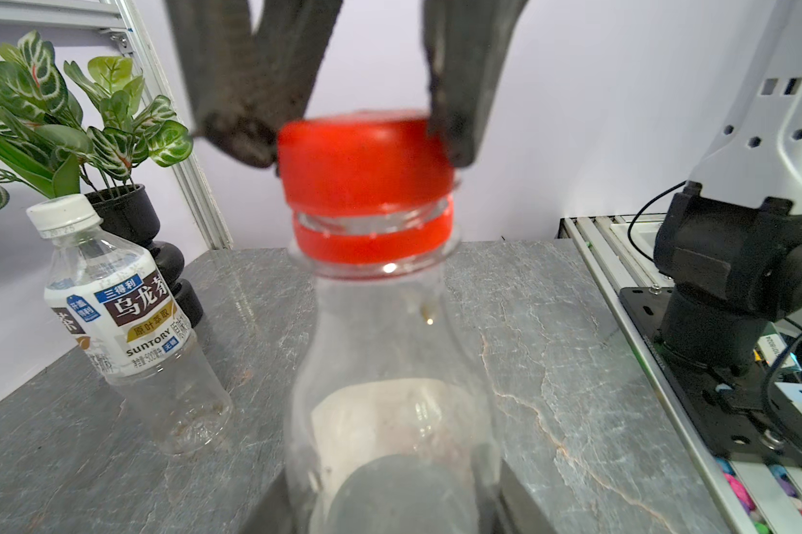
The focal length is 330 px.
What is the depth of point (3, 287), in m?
0.419
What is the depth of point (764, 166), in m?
0.195
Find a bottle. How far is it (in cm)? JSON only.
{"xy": [109, 297], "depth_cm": 21.0}
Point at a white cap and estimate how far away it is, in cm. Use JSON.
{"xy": [63, 215], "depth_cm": 19.8}
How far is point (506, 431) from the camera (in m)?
0.268
